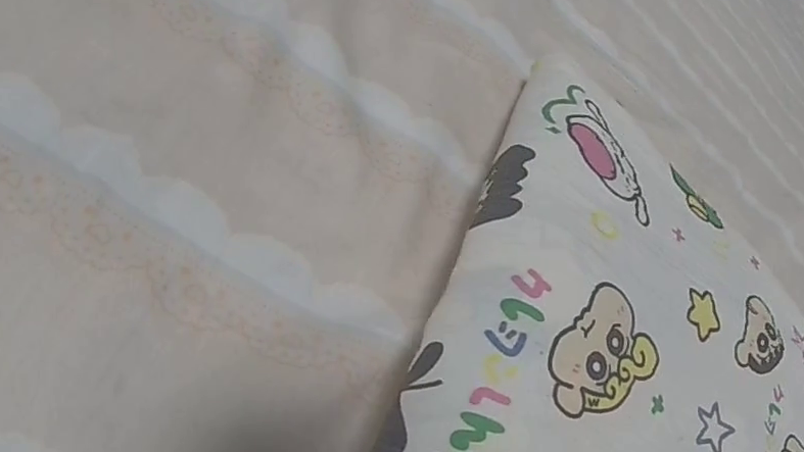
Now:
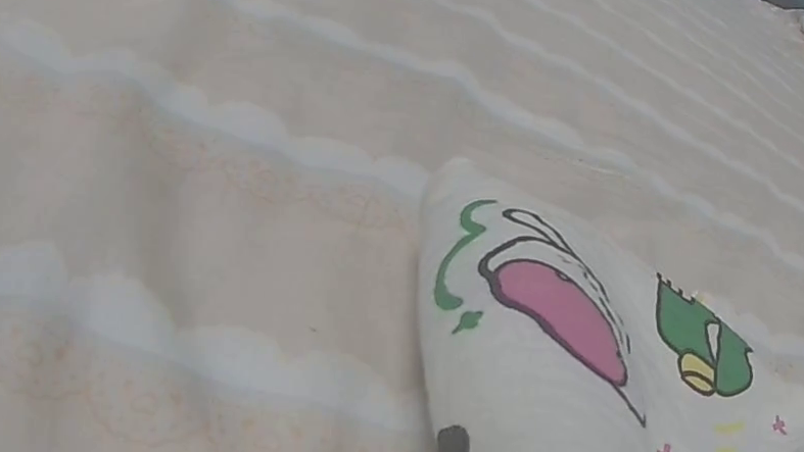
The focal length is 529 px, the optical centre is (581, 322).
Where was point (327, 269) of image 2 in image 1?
[443, 73]
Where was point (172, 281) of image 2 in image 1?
[349, 44]
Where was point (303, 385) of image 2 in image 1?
[419, 134]
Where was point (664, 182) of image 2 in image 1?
[668, 104]
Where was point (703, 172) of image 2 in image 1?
[699, 109]
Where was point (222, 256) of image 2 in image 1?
[381, 41]
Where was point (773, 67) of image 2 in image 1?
[790, 53]
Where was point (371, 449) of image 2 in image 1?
[451, 185]
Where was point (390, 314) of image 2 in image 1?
[476, 114]
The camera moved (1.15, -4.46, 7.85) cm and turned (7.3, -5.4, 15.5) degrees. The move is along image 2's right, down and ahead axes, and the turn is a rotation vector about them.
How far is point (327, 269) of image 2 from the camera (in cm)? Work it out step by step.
Same point in image 1: (443, 73)
Lens distortion: too large to triangulate
Depth: about 13.7 cm
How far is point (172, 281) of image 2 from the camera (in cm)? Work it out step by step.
Same point in image 1: (349, 44)
Lens distortion: too large to triangulate
Depth: about 11.0 cm
